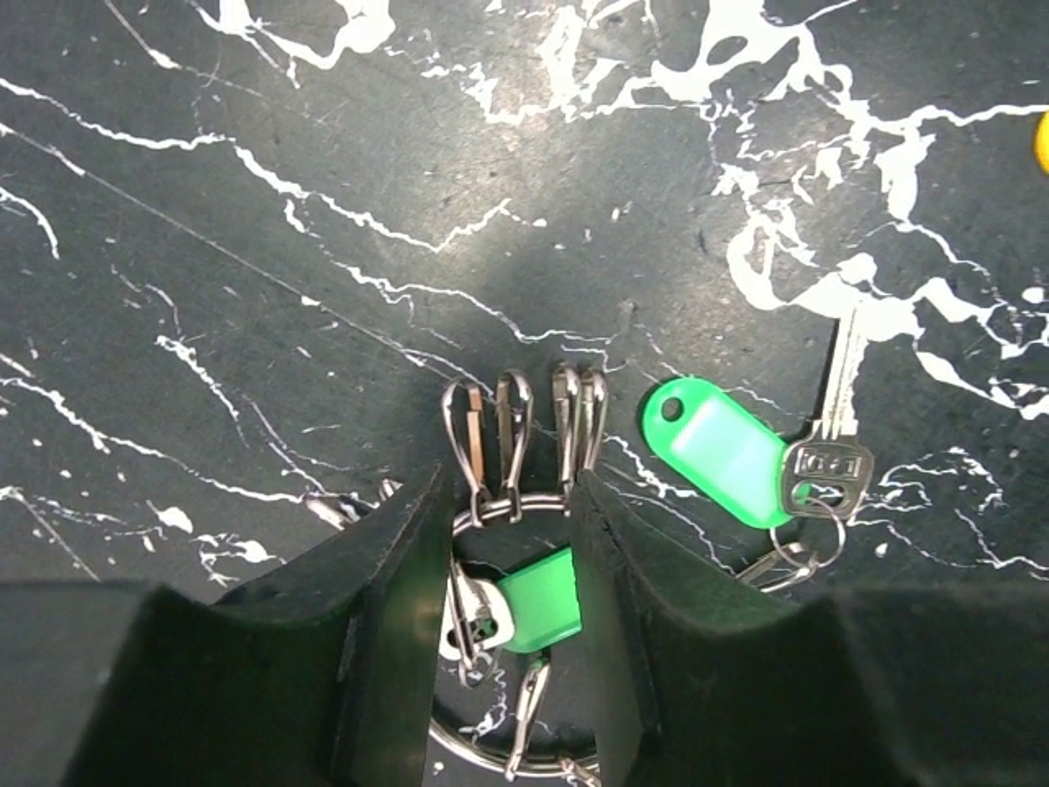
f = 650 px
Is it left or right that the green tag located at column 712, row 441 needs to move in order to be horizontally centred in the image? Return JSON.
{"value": "left"}
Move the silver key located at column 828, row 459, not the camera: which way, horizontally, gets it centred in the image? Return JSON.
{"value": "left"}
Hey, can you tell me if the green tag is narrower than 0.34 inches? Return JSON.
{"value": false}
